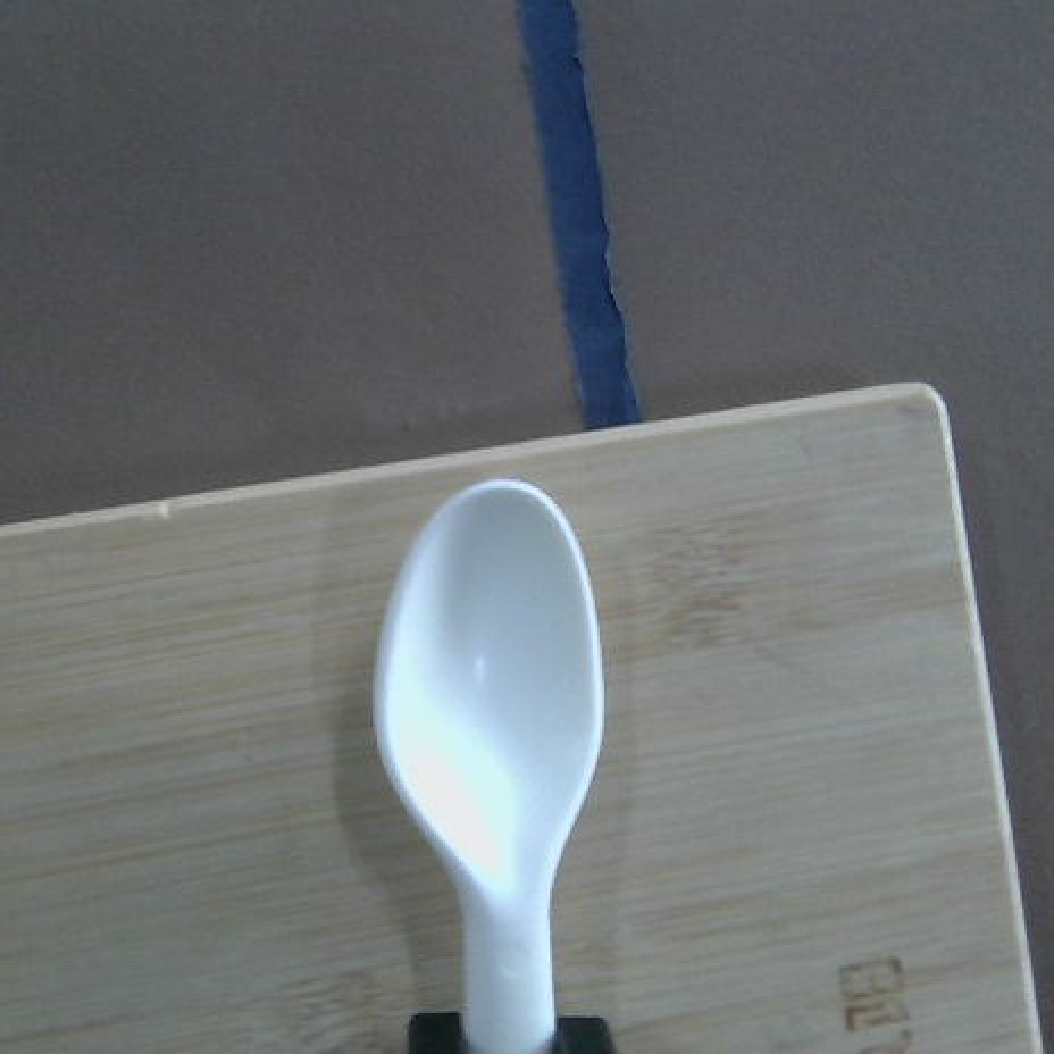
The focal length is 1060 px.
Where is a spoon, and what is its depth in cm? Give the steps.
Position in the image: (489, 666)
Edge pixels: (387, 766), (594, 766)
Size in the image = 594 − 387 = 207 px
True size ≈ 2.9 cm
Distance from the camera = focal length × true size / size in the image = 1060 × 2.9 / 207 = 14.9 cm
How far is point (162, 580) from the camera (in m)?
0.154
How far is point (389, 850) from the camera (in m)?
0.155
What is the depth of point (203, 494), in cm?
17.0
